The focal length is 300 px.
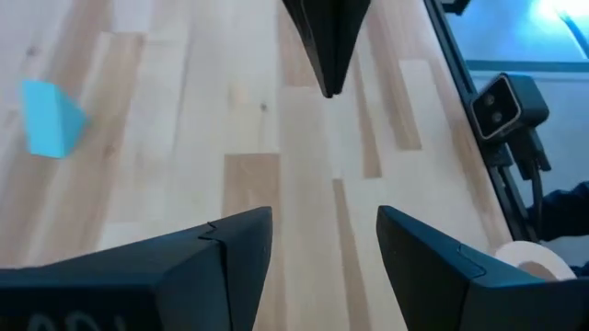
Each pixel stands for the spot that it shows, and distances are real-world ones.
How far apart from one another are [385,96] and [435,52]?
0.307 feet

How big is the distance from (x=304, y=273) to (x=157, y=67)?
23.7 cm

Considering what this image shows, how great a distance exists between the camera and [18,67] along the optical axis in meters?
0.28

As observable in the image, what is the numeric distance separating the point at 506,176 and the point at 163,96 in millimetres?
318

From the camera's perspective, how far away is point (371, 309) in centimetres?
20.9

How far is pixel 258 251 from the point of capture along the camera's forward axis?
0.274ft

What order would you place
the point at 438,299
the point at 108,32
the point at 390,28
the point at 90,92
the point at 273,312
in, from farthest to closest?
the point at 390,28, the point at 108,32, the point at 90,92, the point at 273,312, the point at 438,299

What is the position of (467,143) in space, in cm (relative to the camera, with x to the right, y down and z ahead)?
(15.9, -2.3, 27.8)

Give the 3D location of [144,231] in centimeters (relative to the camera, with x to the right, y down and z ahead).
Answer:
(-11.4, 4.7, 22.1)

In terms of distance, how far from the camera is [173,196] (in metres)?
0.23

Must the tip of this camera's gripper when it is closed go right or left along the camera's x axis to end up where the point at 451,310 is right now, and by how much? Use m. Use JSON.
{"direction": "right", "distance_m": 0.023}

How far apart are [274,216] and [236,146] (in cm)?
7.1

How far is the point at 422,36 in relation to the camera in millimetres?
340

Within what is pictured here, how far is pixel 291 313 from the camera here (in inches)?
8.05

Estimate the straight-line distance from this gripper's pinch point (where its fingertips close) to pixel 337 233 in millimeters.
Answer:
127

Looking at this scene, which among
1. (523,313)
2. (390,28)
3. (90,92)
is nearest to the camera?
(523,313)

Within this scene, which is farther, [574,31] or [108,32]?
[574,31]

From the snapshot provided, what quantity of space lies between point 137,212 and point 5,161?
0.387ft

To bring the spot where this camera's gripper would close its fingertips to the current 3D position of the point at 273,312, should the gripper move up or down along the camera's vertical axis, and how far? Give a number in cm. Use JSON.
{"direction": "down", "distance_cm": 8.0}

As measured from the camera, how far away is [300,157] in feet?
0.85

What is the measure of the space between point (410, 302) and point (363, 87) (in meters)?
0.25

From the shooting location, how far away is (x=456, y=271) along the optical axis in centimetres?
6.1

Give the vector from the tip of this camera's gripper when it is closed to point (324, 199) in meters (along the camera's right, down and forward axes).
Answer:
(0.012, 0.006, 0.134)

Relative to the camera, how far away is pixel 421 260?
0.245 feet

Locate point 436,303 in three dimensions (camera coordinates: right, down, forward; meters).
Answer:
(0.032, 0.031, 0.068)

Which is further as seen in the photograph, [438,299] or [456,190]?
[456,190]

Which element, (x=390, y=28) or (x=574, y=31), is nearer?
(x=390, y=28)
